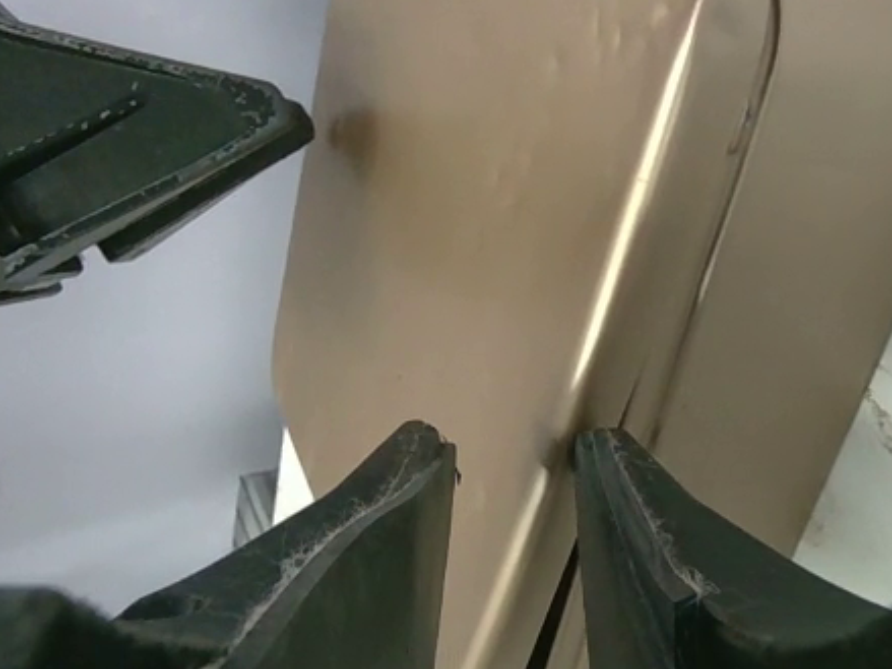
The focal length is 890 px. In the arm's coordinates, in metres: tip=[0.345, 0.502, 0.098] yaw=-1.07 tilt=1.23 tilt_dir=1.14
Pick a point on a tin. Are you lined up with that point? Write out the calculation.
Tin: pixel (821, 234)
Going straight down, the gripper lands at: (531, 440)
Error right in the picture ≈ 0.025 m
Error up in the picture ≈ 0.035 m
Picture right, in the arm's axes = (cos(yaw), sin(yaw)) = (cos(-1.07), sin(-1.07)) = (0.480, -0.877)
Picture up, in the arm's axes = (-sin(yaw), cos(yaw)) = (0.877, 0.480)
Move = error right × picture right + error up × picture up = 0.025 × (0.480, -0.877) + 0.035 × (0.877, 0.480) = (0.043, -0.005) m
Target = tip + move = (0.345, 0.502) + (0.043, -0.005) = (0.388, 0.497) m
Distance to move = √(0.043² + (-0.005)²) = 0.043 m
Lined up (within 0.02 m)? 0.043 ≥ 0.02, so no
